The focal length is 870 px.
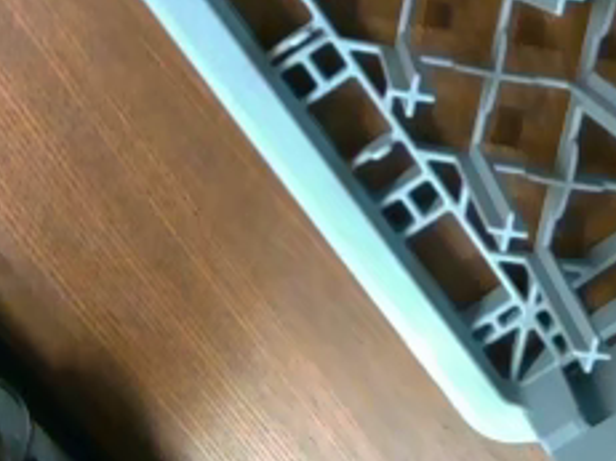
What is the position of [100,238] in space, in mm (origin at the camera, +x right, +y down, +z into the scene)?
(-82, 2, 368)

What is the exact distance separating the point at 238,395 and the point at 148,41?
0.513 ft

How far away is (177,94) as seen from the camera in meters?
0.345

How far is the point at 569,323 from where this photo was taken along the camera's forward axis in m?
0.337

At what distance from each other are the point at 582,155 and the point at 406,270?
8.5 cm

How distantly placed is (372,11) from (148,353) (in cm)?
17.3

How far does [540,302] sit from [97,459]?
197 mm

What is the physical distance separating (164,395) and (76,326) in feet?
0.156

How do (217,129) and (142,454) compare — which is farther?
(142,454)

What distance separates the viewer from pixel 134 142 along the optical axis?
0.353 meters

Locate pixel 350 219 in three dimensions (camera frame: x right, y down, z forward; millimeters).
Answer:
(17, -4, 329)

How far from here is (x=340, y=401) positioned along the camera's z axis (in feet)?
1.285

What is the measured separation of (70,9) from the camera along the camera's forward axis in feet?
1.099

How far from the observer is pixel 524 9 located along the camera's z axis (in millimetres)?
321

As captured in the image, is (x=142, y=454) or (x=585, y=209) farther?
(x=142, y=454)

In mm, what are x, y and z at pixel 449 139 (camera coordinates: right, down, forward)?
(56, -36, 338)

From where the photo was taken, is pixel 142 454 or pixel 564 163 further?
pixel 142 454

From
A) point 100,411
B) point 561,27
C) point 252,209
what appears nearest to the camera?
point 561,27

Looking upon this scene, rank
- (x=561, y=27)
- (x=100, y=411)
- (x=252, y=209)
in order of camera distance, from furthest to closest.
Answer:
(x=100, y=411), (x=252, y=209), (x=561, y=27)

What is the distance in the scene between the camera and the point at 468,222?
0.341 m

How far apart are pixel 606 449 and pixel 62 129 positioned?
0.783ft

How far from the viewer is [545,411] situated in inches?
13.57

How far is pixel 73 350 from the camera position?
0.386m
